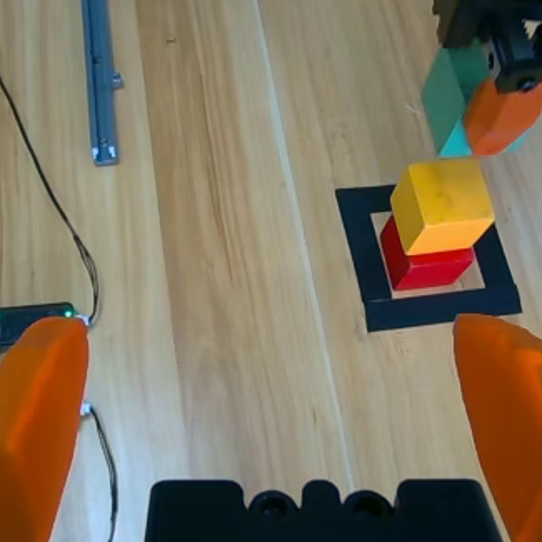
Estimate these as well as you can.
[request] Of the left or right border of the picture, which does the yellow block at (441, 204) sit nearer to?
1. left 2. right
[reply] 2
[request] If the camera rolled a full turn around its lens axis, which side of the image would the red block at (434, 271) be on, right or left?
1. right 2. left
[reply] 1
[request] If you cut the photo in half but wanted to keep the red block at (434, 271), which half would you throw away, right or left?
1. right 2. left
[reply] 2
